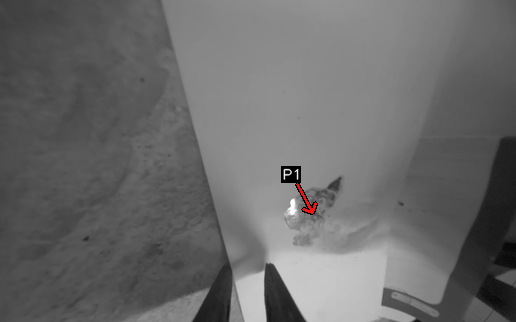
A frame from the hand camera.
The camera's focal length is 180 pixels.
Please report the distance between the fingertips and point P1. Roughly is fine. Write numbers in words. Five centimetres.
